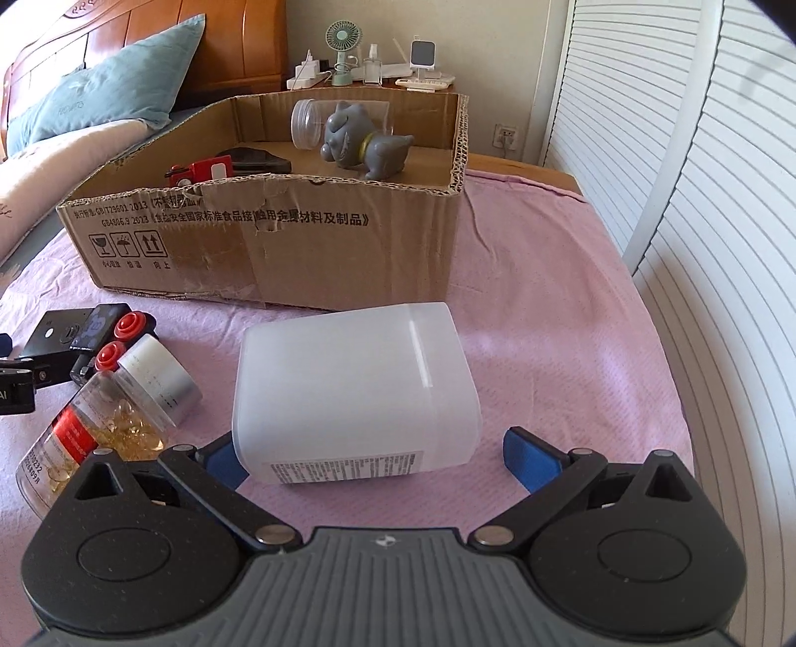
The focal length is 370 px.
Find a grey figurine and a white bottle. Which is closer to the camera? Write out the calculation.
Grey figurine: pixel (352, 140), depth ≈ 25.1 cm
White bottle: pixel (357, 394), depth ≈ 10.5 cm
Depths: 10.5 < 25.1
Answer: white bottle
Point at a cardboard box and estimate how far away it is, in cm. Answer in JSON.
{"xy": [319, 237], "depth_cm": 15.7}
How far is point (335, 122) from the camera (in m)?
0.246
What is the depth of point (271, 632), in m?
0.035
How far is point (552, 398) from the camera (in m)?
0.165
